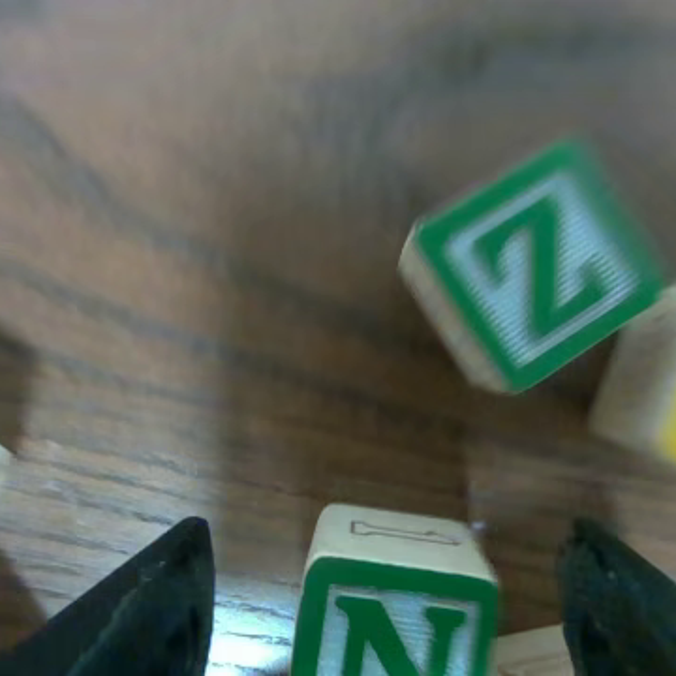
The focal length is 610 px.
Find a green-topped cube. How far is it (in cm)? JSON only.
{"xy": [530, 269], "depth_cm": 9.3}
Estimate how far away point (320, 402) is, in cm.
12.2
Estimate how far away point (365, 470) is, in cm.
12.1
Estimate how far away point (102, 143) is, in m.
0.122
